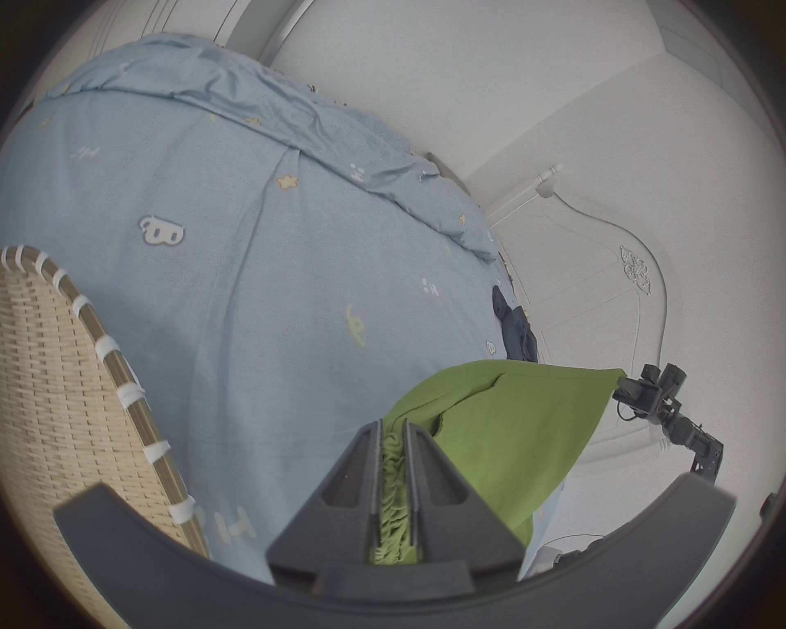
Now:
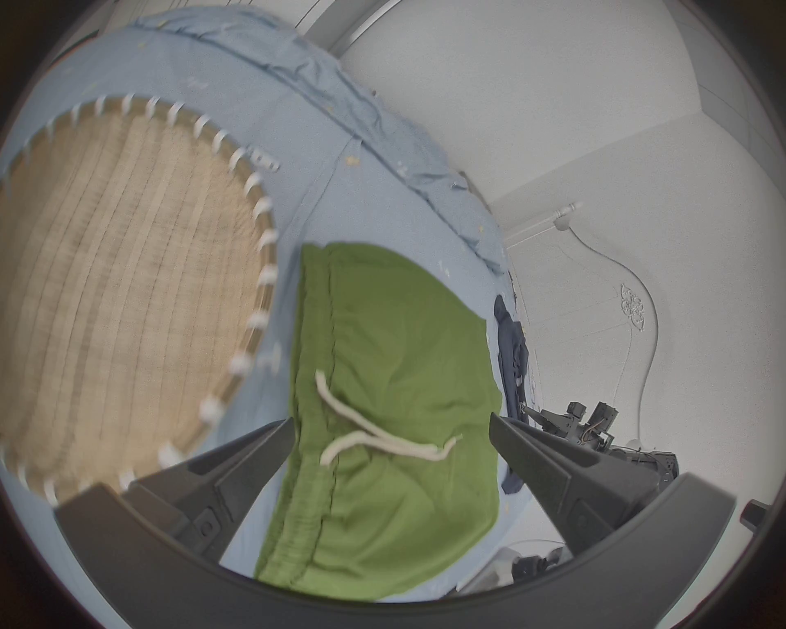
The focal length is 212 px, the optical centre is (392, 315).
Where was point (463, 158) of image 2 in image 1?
[427, 138]
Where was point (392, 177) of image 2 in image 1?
[346, 186]
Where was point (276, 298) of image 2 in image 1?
[218, 441]
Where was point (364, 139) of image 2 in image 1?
[303, 148]
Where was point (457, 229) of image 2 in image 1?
[436, 226]
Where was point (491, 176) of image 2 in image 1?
[460, 152]
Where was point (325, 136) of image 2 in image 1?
[247, 162]
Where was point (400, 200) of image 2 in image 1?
[361, 214]
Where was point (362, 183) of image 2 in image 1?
[304, 211]
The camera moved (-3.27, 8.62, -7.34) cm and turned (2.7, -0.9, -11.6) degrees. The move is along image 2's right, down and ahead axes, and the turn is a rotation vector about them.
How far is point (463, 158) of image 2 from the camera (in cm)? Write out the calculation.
In image 1: (427, 138)
Lens distortion: too large to triangulate
Estimated depth: about 127.7 cm
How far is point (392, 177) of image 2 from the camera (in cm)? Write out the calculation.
In image 1: (346, 186)
Lens distortion: too large to triangulate
Estimated depth: about 45.2 cm
